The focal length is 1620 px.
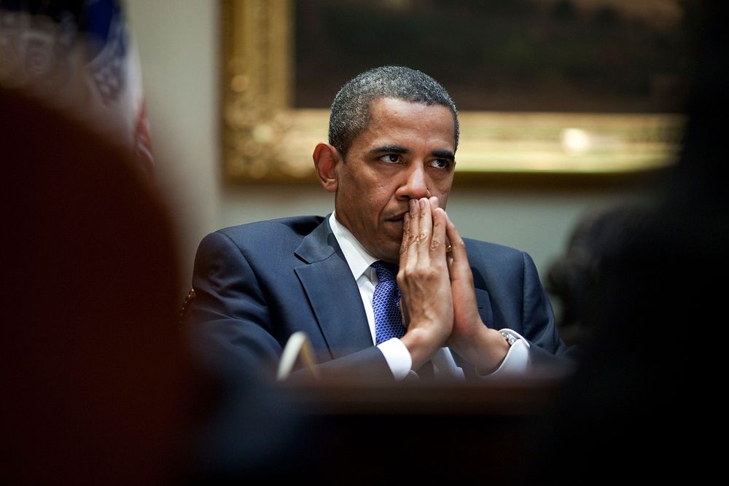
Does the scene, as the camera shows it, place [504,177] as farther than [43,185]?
Yes

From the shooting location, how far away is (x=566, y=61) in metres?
9.54

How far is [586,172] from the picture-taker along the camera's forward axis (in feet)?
30.8

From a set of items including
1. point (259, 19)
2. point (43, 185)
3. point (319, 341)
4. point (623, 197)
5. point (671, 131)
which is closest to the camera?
point (43, 185)

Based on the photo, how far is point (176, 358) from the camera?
130 cm

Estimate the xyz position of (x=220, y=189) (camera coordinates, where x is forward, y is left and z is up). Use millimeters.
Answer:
(9062, 805, 298)

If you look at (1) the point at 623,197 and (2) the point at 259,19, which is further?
(2) the point at 259,19

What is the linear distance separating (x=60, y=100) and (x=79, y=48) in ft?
18.7

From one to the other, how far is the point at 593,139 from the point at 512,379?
301 inches

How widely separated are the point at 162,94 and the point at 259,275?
4075mm

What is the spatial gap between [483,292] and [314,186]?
388 cm

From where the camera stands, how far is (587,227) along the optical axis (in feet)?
28.8

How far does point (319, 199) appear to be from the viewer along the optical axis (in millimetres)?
9172

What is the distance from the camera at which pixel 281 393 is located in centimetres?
175

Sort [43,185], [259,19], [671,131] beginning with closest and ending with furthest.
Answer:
1. [43,185]
2. [671,131]
3. [259,19]

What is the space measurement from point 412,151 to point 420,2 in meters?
4.20

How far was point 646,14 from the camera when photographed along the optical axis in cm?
955

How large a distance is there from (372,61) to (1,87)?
808 cm

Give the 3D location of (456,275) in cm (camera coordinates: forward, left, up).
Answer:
(506, -29, -10)

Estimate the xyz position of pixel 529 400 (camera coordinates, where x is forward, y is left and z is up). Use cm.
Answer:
(187, -19, -18)

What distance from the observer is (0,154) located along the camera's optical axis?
4.01ft

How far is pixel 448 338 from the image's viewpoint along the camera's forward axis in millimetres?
4848

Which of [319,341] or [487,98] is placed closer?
[319,341]
